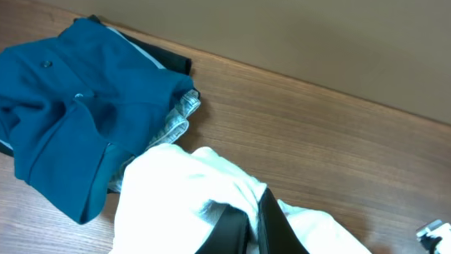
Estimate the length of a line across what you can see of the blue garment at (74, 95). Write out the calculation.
Physical span: about 24.2 cm
Edge pixels: (15, 174), (119, 37)
Span in pixels = sqrt((119 - 15)^2 + (174 - 37)^2) = 172 px
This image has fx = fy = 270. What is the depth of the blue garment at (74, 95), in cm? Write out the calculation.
Depth = focal length * physical span / span in pixels = 270 * 24.2 / 172 = 38.0 cm
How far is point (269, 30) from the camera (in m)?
0.474
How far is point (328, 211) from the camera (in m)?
0.484
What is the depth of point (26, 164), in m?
0.314
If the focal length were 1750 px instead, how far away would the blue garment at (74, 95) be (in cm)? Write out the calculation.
Depth = focal length * physical span / span in pixels = 1750 * 24.2 / 172 = 246.2 cm
